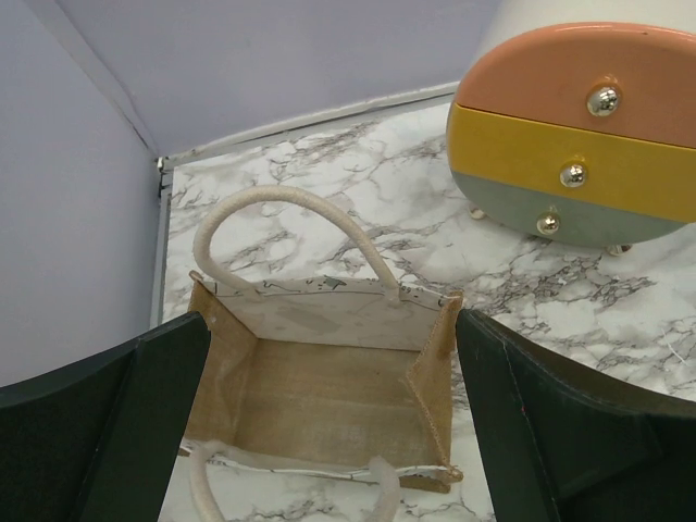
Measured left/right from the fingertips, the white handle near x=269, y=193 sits 4 cm left.
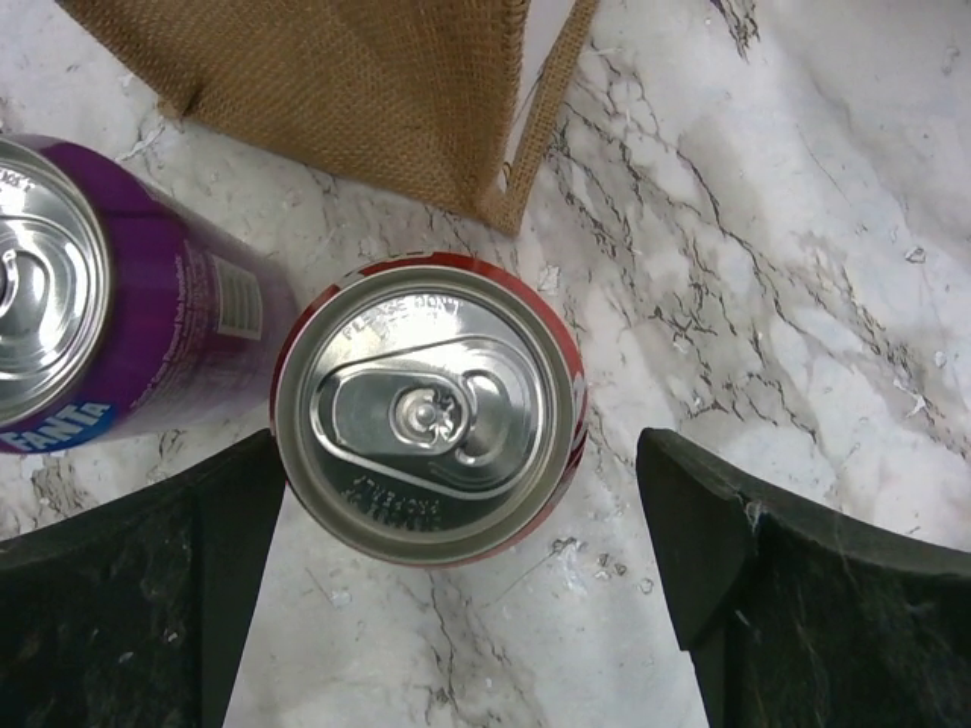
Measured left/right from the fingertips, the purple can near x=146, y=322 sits 6 cm left.
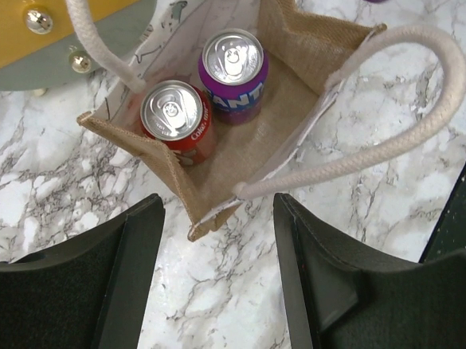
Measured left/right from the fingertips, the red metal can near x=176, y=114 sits 4 cm left.
